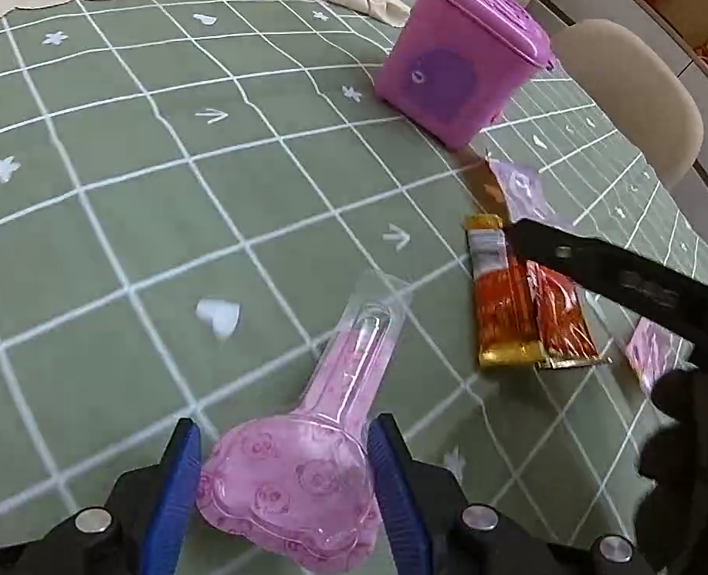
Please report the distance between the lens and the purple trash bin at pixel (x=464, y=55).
23.7 cm or so.

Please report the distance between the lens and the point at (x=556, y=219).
31.4 cm or so.

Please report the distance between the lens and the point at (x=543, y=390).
22.1 cm or so.

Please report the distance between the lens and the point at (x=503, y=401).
20.4 cm or so.

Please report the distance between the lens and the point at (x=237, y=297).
16.8 cm or so.

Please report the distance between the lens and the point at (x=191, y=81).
21.9 cm or so.

